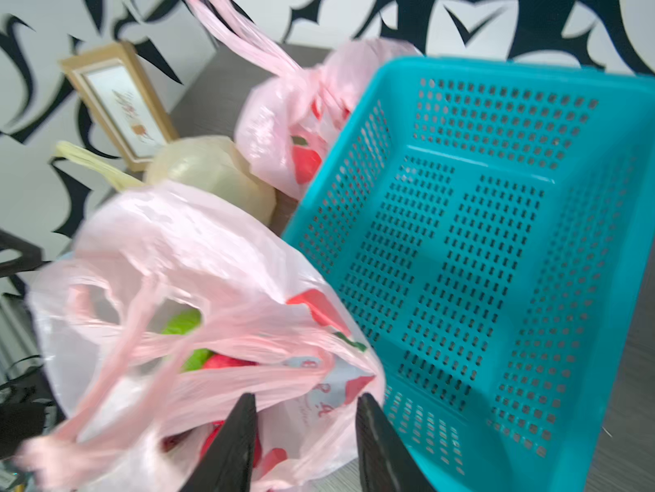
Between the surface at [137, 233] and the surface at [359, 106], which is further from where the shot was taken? The surface at [359, 106]
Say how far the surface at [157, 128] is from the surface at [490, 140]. 536 mm
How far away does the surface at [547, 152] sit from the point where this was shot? 318 mm
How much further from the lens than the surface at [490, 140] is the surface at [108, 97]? 125 mm
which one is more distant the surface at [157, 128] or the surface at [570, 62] The surface at [157, 128]
